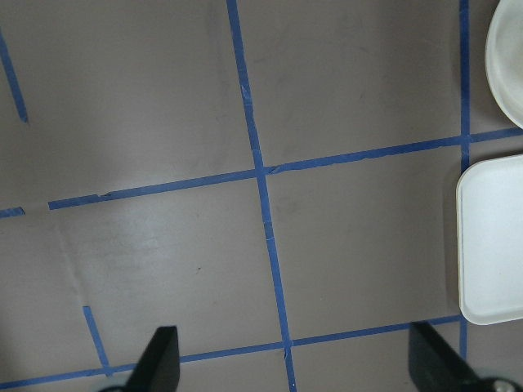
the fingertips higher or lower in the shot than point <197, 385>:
higher
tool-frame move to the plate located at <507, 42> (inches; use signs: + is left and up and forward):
-10, 8, 10
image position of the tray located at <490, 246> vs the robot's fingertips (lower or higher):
higher
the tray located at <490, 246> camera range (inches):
19
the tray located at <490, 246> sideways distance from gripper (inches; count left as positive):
-11
